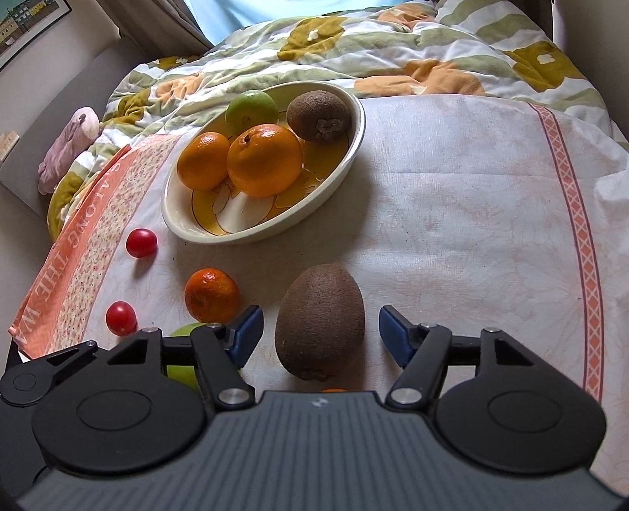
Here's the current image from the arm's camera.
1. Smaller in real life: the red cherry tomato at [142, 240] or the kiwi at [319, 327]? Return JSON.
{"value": "red cherry tomato"}
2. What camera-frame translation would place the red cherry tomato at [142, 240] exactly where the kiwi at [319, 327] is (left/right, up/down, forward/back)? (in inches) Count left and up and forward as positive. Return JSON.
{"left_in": -6.9, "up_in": -1.5, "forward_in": -5.4}
